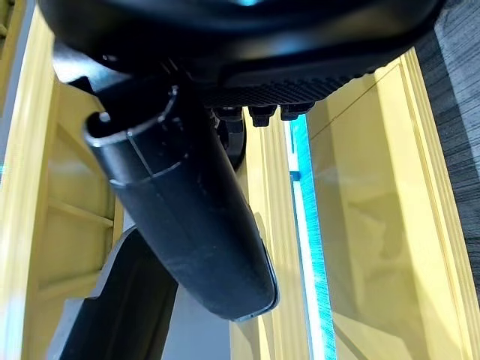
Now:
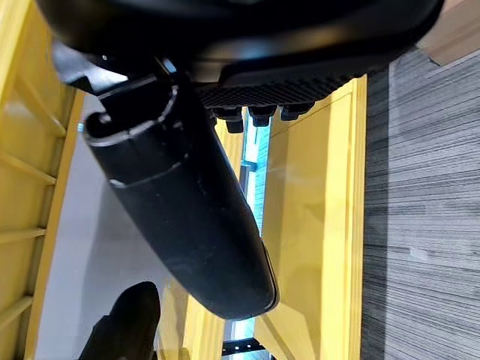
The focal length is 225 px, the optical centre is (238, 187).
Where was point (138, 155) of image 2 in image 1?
on the gripper
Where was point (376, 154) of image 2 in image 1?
[446, 128]
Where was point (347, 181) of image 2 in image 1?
[423, 164]
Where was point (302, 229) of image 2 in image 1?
[374, 232]
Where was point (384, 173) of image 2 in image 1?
[464, 147]
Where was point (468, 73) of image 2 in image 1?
out of view
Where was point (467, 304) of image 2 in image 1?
out of view
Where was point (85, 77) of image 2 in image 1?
on the gripper
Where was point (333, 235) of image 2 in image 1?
[420, 232]
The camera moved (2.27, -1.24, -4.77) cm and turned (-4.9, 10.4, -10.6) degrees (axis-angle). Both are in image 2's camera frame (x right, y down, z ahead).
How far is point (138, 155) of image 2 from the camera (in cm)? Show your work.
Same point in image 1: it moves with the camera, so can't triangulate
Depth by eye ≈ 5.6 cm
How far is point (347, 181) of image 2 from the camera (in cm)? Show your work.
Same point in image 1: (423, 164)
Lens distortion: small
With the camera's turn undone = (423, 164) rotated by (4.9, -10.4, 10.6) degrees = (366, 176)
Disparity in x = 366 - 347 = 19 px
Pixels from centre = 366 - 238 = 128 px
Depth = (focal length · move right - pixels from centre · move ahead) / disparity = (225 · 2.27 - 128 · (-4.77)) / 19 = (510.75 - (-610.56)) / 19 = 1121.31 / 19 = 59.0 cm
